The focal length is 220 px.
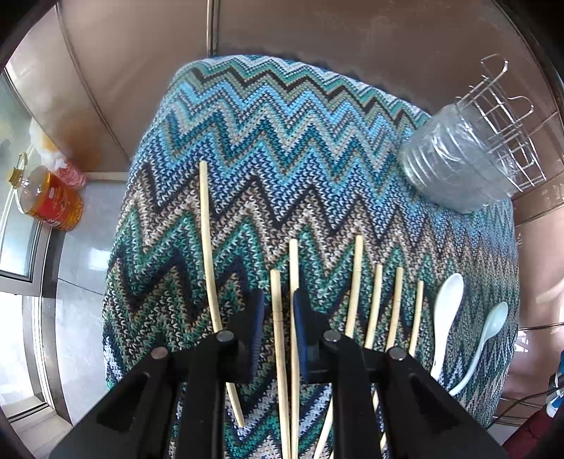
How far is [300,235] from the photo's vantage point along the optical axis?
0.502 feet

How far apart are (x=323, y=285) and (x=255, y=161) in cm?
10.6

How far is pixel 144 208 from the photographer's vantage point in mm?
127

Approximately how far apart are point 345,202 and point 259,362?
5.31 inches

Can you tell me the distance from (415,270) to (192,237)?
184 millimetres

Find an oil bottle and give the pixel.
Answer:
[45,198]

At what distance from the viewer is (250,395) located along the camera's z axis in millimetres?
119

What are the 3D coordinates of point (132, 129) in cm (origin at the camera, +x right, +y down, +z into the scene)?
(-31.2, -23.0, 33.9)

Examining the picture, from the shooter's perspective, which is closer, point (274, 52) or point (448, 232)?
point (448, 232)

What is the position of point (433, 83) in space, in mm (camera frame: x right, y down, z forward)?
(223, -223, 191)

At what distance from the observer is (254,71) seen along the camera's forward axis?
190 mm

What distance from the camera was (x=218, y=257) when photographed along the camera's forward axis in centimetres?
13.8

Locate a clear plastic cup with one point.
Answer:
[455, 166]

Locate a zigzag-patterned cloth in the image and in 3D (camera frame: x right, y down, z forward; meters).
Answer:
(282, 140), at (0.003, -0.082, 0.170)

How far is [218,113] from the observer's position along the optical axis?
6.38 inches

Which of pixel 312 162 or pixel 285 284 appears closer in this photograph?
pixel 285 284

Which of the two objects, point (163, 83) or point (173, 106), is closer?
point (173, 106)

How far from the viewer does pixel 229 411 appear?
0.112 m

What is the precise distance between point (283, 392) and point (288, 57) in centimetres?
35.5

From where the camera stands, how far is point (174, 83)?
0.167m
